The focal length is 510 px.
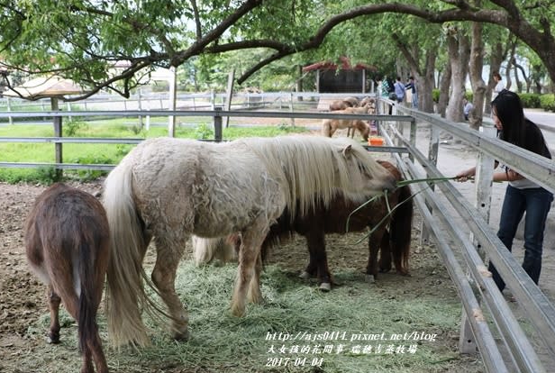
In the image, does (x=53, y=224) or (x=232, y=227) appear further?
(x=232, y=227)

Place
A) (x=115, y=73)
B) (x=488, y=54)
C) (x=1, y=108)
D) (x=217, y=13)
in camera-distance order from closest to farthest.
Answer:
(x=217, y=13) → (x=115, y=73) → (x=1, y=108) → (x=488, y=54)

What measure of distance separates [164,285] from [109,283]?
1.26ft

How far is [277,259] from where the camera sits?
5329mm

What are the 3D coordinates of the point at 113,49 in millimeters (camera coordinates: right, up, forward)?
(-1818, 1530, 5752)

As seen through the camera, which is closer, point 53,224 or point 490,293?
point 490,293

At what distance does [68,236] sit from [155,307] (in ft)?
2.93

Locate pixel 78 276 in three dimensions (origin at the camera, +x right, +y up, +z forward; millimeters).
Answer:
(-1045, -472, 2736)

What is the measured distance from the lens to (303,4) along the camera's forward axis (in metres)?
6.33

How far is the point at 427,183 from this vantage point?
13.0 feet

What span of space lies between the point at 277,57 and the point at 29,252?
163 inches

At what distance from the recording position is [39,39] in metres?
5.84

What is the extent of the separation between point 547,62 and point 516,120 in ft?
9.83

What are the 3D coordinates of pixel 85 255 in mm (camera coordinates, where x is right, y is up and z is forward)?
(-1011, -363, 2734)

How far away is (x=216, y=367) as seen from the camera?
3.11 m

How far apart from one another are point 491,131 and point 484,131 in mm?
76

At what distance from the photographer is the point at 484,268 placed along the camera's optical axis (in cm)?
241

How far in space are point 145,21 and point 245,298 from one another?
134 inches

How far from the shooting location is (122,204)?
3.26 metres

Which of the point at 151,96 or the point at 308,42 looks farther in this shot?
the point at 151,96

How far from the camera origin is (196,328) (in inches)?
144

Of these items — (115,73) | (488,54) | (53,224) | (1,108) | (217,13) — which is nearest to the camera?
(53,224)

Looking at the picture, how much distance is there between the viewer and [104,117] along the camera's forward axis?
32.7ft
